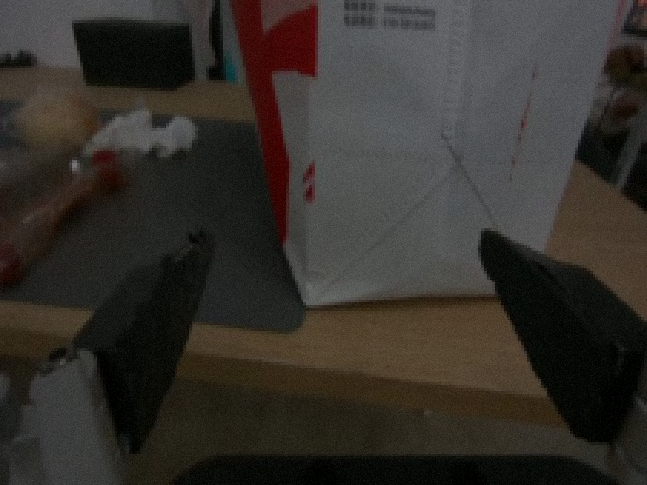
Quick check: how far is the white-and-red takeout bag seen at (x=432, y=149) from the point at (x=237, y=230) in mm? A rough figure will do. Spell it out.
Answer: two hundred fifteen millimetres
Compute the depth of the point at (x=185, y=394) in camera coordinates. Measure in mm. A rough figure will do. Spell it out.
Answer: one thousand one hundred six millimetres
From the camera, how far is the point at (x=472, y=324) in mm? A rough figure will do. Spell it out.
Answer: two hundred sixty-five millimetres
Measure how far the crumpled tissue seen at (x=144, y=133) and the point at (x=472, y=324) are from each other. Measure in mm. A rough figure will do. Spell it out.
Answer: four hundred sixty-eight millimetres
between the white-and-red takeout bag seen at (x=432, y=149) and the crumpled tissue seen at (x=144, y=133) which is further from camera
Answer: the crumpled tissue
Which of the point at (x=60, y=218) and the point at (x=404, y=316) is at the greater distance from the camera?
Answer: the point at (x=60, y=218)
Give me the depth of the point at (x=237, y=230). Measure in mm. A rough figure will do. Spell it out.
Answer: three hundred fifty-five millimetres
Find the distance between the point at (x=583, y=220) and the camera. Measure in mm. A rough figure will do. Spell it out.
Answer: three hundred ninety-four millimetres
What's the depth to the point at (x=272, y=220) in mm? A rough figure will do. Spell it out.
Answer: three hundred seventy-two millimetres
